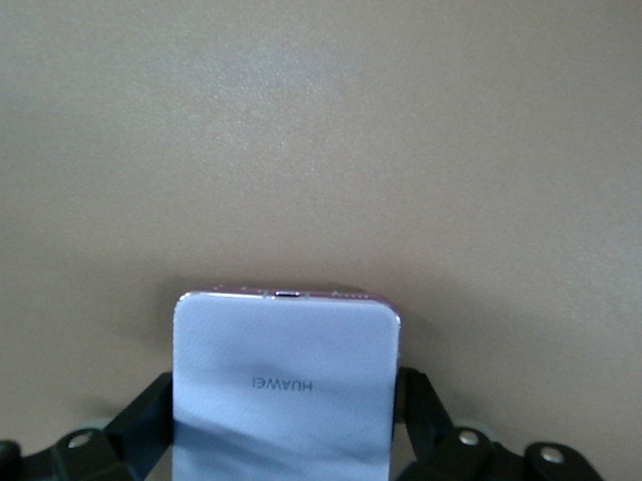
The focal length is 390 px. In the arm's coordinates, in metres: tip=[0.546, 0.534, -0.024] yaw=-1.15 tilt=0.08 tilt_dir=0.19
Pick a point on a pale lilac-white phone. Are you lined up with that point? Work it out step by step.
Pale lilac-white phone: pixel (286, 396)
Where the gripper would land: (297, 383)
Gap right in the image ≈ -0.001 m
Gap up in the image ≈ 0.012 m (measured parallel to the ground, though from here the point appears below the landing spot)
Image right, in the arm's axes = (cos(yaw), sin(yaw)) = (cos(-1.15), sin(-1.15)) = (0.408, -0.913)
Image up, in the arm's axes = (-sin(yaw), cos(yaw)) = (0.913, 0.408)
Move = gap right · image right + gap up · image up = -0.001 · (0.408, -0.913) + 0.012 · (0.913, 0.408) = (0.011, 0.006) m
Goal = tip + move = (0.546, 0.534) + (0.011, 0.006) = (0.557, 0.540) m
Length of the move = √(0.011² + 0.006²) = 0.013 m
Lined up (within 0.02 m)? 0.013 < 0.02, so yes
